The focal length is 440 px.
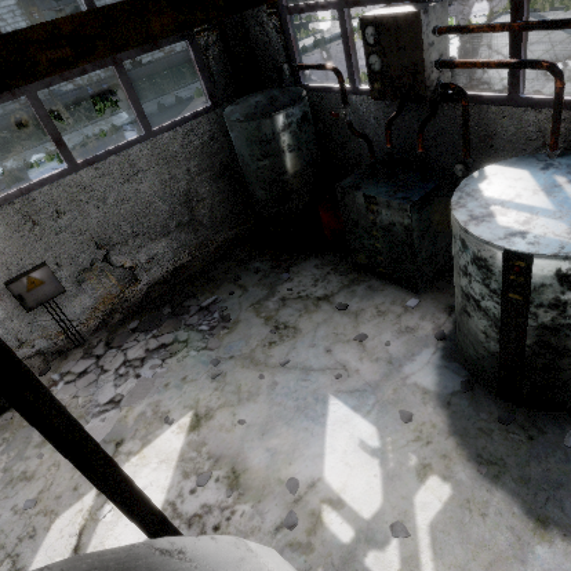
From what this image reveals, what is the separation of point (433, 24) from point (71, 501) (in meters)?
7.06

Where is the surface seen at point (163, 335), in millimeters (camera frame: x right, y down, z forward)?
(-1972, 825, 7493)

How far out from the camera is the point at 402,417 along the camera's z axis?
16.8 ft

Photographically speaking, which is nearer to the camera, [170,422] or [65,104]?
[170,422]

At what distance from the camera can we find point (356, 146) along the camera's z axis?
24.1 feet

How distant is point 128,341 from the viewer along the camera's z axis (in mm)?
7640

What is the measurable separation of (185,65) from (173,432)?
2893 centimetres

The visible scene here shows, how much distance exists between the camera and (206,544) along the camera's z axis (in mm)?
1833

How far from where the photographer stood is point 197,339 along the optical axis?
7.27 m

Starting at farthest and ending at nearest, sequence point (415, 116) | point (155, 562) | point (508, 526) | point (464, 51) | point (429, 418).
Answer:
point (464, 51), point (415, 116), point (429, 418), point (508, 526), point (155, 562)

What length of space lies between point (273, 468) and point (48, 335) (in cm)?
472

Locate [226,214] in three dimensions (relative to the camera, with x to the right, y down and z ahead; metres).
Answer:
(-1.14, -1.43, 8.95)

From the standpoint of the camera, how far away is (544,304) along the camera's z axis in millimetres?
3804

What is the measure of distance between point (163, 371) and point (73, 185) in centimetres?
319

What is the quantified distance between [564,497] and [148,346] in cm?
598

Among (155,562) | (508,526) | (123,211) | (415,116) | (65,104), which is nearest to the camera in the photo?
(155,562)

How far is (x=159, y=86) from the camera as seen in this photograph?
25233 millimetres

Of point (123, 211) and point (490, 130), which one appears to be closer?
point (490, 130)

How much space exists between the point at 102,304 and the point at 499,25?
720cm

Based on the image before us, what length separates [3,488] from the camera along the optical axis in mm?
6028

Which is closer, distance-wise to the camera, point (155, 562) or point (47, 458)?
point (155, 562)

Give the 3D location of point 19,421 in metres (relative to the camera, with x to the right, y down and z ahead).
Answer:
(-3.88, 2.00, 6.94)

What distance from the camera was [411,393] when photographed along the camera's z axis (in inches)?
211
